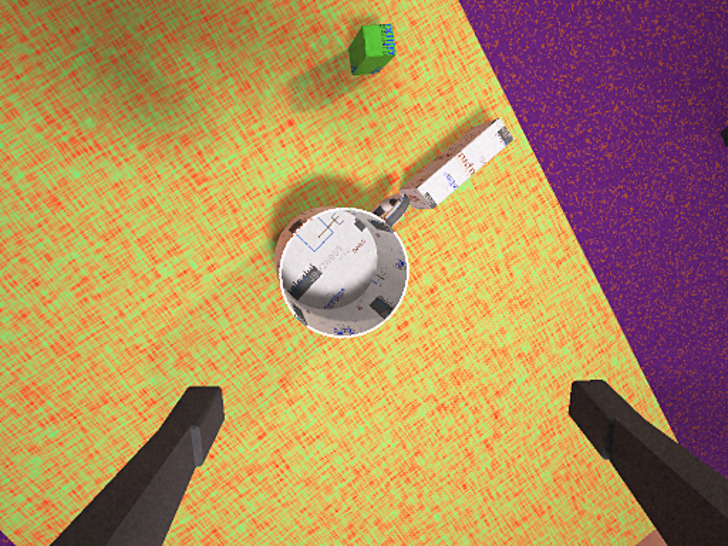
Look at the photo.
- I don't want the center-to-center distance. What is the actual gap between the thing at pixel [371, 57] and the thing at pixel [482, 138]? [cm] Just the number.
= 8.8
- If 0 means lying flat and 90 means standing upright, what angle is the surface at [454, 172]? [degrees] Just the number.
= 0
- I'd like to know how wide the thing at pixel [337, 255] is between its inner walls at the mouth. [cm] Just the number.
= 9.0
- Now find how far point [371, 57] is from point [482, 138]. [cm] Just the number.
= 10.7
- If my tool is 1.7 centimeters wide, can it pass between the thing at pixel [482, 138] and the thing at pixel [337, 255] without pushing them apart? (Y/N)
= N
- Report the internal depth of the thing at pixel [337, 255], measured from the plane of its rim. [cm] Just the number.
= 8.7
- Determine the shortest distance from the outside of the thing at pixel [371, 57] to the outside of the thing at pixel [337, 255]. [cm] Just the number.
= 10.2
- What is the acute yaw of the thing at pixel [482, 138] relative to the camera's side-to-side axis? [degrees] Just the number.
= 39
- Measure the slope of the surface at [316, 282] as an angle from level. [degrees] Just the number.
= 0
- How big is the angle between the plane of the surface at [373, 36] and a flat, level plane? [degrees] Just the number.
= 0
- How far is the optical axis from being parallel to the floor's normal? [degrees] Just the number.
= 15
